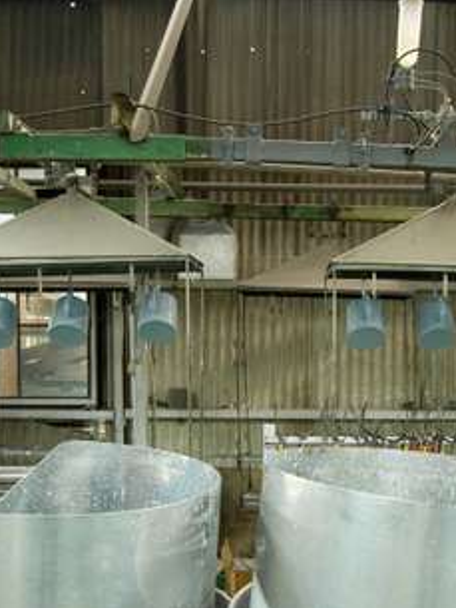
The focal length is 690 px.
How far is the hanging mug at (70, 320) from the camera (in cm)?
231.2
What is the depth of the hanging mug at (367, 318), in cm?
271.7
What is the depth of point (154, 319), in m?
2.367
